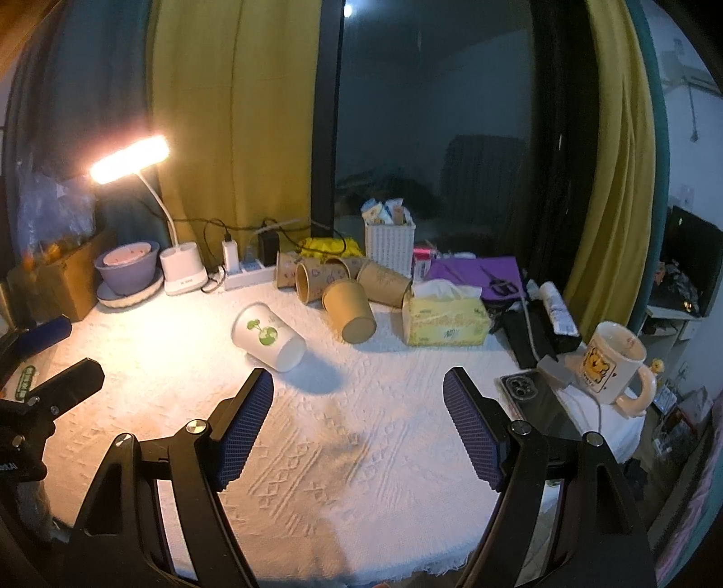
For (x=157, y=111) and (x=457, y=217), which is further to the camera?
(x=457, y=217)

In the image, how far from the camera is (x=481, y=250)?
0.949m

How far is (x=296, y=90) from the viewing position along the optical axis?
41.1 centimetres

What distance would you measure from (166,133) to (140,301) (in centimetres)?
34.8

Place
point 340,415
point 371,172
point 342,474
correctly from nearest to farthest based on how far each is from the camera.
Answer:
point 342,474 → point 340,415 → point 371,172

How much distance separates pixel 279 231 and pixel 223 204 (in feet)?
0.476

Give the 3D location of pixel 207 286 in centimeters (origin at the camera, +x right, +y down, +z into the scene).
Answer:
(-31.9, -2.0, 52.7)

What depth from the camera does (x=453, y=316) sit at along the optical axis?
37.4cm

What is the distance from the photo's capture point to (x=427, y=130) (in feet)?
2.160

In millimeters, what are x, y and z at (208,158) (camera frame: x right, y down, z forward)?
(-310, -284, 463)

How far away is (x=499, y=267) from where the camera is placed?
54.3cm

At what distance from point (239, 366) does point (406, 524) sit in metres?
0.279

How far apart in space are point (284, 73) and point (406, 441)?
0.611 meters

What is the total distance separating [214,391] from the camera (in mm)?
299

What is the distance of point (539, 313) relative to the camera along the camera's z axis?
40.6cm

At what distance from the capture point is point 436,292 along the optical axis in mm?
400

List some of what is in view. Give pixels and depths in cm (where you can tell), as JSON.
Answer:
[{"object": "power strip", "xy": [244, 272], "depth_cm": 54.2}, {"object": "white basket", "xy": [390, 242], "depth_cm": 55.0}, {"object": "purple bowl", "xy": [129, 267], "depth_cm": 40.7}, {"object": "phone", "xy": [529, 391], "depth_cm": 28.8}, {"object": "bear mug", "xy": [612, 362]}, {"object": "lit desk lamp", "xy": [181, 267], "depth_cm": 51.3}]

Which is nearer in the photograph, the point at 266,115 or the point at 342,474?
the point at 342,474
